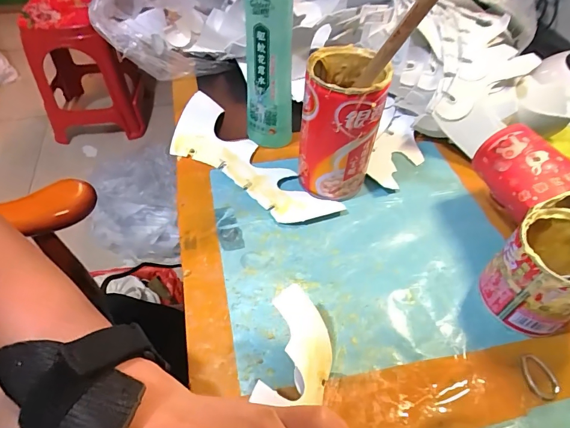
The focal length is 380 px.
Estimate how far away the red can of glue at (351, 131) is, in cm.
33.1
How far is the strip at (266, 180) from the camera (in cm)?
38.9
